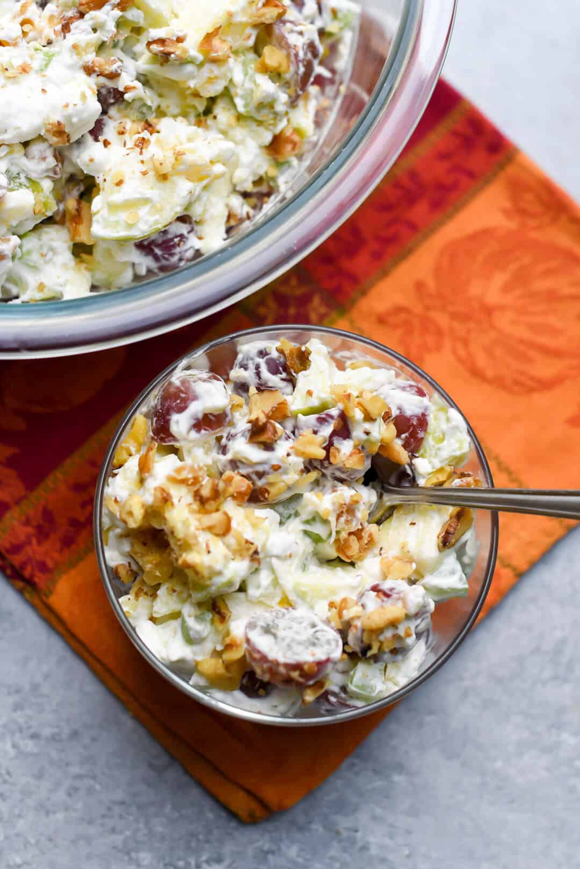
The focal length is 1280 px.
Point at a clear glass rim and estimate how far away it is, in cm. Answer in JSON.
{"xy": [197, 692], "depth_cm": 31.7}
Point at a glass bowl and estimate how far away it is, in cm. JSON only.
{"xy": [442, 617], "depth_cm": 33.8}
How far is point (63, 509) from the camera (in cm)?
36.2
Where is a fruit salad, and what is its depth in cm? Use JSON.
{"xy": [288, 526], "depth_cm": 31.3}
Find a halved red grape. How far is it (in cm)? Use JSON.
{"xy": [291, 646], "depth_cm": 29.8}
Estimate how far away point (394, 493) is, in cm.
32.1
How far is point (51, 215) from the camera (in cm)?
32.6
